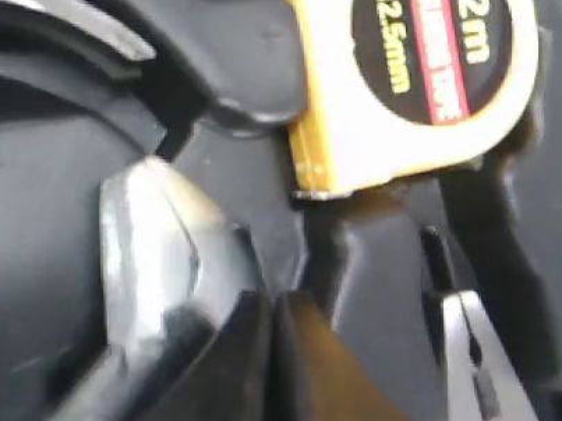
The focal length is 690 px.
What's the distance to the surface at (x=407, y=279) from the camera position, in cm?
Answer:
14.3 centimeters
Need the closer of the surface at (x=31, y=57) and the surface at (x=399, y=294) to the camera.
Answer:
The surface at (x=31, y=57)
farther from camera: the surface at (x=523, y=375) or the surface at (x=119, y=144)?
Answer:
The surface at (x=523, y=375)
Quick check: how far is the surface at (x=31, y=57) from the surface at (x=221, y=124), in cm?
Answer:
3.5 centimeters
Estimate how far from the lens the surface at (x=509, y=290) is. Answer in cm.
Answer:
15.9 centimeters
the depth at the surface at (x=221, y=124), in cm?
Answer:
12.5 centimeters
